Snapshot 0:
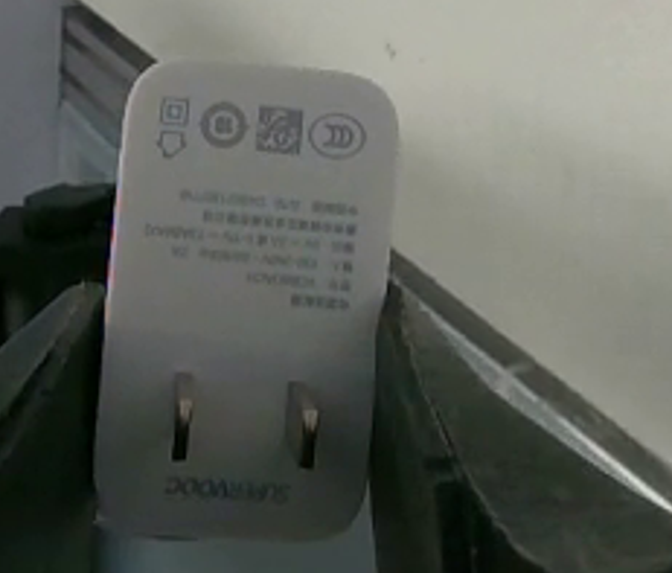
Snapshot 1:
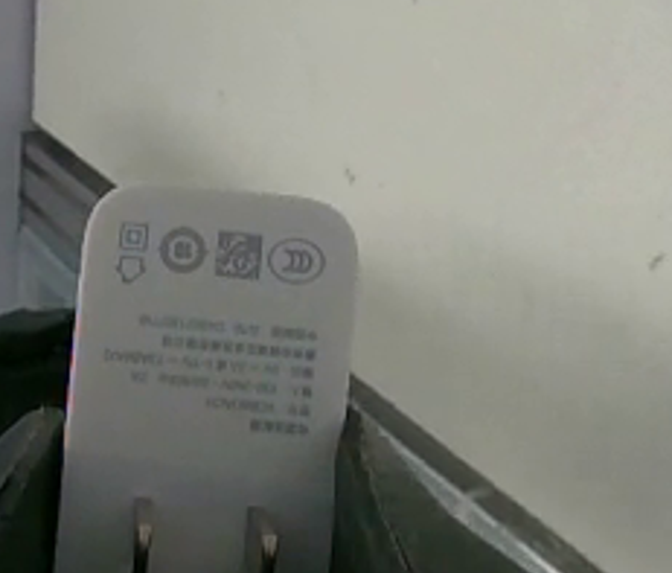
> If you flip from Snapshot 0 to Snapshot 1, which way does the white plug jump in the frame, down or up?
Down
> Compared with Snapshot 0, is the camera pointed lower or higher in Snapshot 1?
Higher
